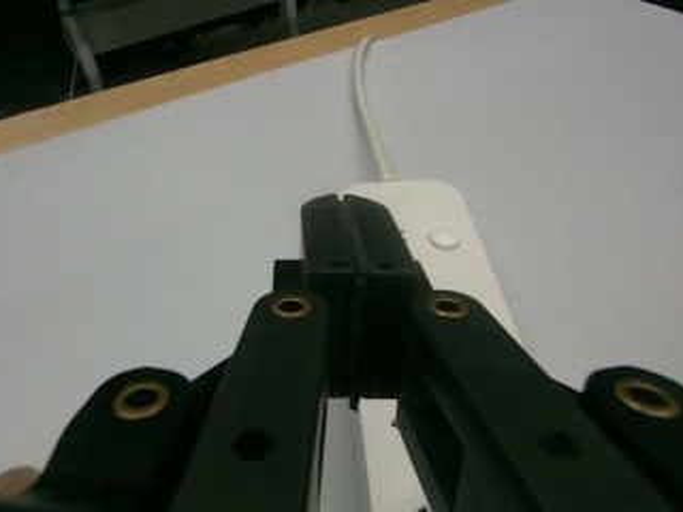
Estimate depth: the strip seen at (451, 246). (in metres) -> 0.227
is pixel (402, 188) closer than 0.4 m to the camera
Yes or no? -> yes
